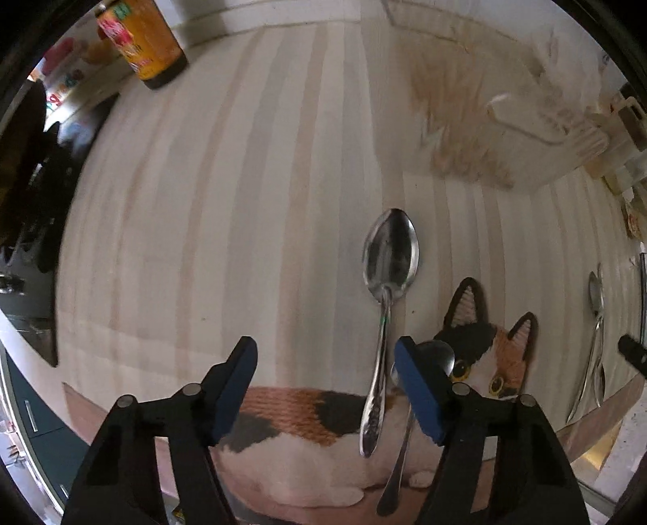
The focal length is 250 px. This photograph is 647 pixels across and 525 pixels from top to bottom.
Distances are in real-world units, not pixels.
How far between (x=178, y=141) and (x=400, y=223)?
201mm

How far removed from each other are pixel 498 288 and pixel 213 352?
20.5 cm

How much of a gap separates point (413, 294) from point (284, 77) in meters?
0.220

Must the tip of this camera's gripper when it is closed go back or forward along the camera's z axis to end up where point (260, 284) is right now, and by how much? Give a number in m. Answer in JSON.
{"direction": "forward", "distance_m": 0.023}

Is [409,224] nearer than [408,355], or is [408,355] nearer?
[408,355]

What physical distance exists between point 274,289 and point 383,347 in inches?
3.00

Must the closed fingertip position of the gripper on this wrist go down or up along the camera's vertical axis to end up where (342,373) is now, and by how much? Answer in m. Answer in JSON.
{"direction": "down", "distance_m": 0.026}

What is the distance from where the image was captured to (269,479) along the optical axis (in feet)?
0.442

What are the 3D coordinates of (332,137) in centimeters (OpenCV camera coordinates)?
(0.4, -10.2, 16.6)

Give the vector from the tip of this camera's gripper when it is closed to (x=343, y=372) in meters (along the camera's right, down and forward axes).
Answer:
(0.010, 0.025, 0.015)

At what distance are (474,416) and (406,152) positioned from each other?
172mm

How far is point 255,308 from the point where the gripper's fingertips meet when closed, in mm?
51

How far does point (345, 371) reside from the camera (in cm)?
14.5

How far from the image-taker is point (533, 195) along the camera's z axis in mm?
158

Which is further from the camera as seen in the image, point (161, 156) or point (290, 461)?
point (161, 156)

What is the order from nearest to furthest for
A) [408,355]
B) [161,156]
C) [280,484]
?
[408,355] < [280,484] < [161,156]

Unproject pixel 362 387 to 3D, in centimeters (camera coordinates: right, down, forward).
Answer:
(2.3, 7.1, 14.4)

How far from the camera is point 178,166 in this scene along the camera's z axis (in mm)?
167

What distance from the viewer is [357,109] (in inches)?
6.66

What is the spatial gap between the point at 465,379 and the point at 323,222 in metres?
0.144

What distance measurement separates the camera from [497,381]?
14.1 cm

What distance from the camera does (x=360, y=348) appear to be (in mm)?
147

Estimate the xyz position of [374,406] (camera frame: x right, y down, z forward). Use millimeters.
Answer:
(30, 83, 140)

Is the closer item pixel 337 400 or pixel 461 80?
pixel 337 400

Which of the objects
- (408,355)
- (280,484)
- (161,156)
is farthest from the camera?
(161,156)

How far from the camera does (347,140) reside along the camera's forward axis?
0.542ft

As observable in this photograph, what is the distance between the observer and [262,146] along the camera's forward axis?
6.54 inches
